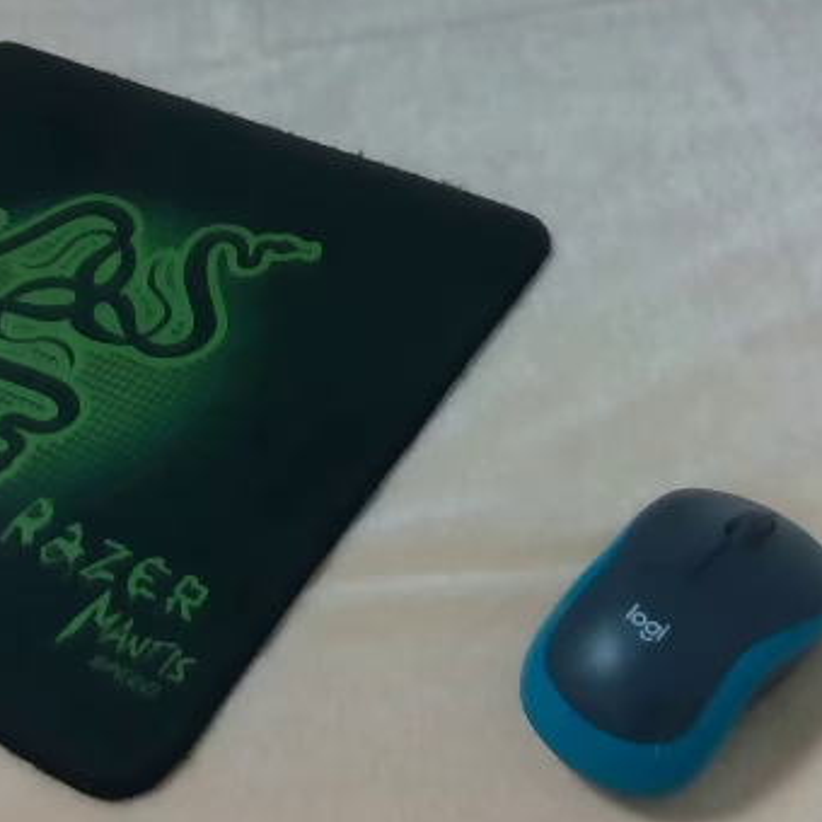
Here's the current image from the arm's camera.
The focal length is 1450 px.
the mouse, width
approx. 0.05 m
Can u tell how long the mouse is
approx. 0.09 m
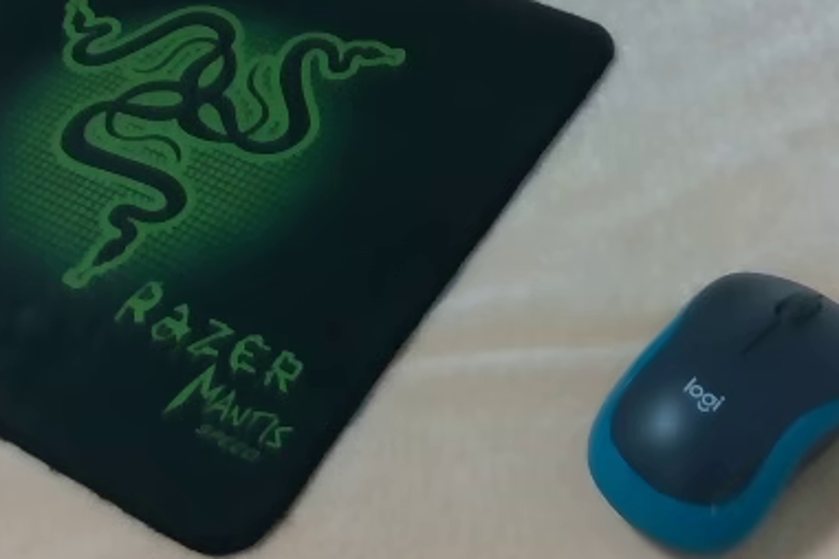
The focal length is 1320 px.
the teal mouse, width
approx. 0.05 m
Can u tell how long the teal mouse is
approx. 0.09 m
